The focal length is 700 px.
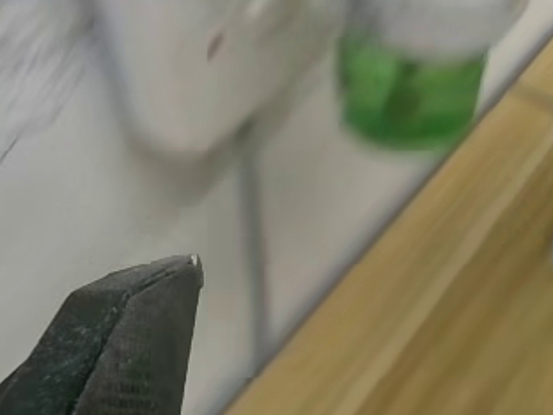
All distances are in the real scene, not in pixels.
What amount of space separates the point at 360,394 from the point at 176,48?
213 millimetres

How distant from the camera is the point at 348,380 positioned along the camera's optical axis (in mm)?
346

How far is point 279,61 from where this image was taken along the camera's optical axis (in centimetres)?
22.4

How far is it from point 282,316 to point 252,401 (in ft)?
0.15

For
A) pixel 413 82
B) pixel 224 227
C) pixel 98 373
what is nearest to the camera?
pixel 98 373

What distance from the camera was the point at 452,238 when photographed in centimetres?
40.5

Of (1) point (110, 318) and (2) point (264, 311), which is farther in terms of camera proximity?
(2) point (264, 311)

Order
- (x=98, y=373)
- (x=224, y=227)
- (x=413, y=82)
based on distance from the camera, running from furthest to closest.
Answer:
1. (x=224, y=227)
2. (x=413, y=82)
3. (x=98, y=373)

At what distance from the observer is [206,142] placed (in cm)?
21.5

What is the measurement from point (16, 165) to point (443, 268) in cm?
25.8

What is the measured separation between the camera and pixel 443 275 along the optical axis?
386 millimetres

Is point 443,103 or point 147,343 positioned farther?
point 443,103

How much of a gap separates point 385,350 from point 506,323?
0.07 metres

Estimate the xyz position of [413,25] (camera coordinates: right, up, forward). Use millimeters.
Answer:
(32, 42, 161)

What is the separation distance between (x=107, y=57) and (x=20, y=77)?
2.5 centimetres

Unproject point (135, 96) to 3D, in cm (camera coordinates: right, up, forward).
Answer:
(-3.6, 2.8, 18.9)

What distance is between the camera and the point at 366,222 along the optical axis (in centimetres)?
40.5

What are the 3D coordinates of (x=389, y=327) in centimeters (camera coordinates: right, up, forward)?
(5.9, -6.3, 36.6)

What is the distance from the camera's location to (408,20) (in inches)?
6.30

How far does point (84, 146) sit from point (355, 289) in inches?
8.42

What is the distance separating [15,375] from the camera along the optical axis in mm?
73

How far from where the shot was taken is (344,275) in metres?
0.40

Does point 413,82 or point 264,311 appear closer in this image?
point 413,82
